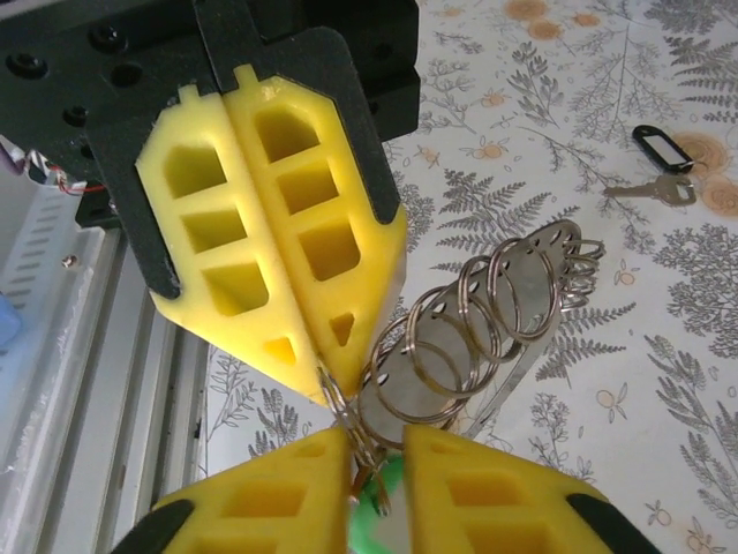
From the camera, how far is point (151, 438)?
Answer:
around 23.9 centimeters
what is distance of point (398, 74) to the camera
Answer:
around 12.8 centimeters
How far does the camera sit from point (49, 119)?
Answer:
around 9.7 centimeters
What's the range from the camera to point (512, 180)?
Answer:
around 30.1 centimeters
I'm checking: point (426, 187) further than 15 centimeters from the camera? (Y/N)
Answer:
Y
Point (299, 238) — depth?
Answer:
around 8.5 centimeters
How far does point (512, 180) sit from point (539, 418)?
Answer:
around 15.8 centimeters
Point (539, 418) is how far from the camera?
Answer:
around 21.6 centimeters
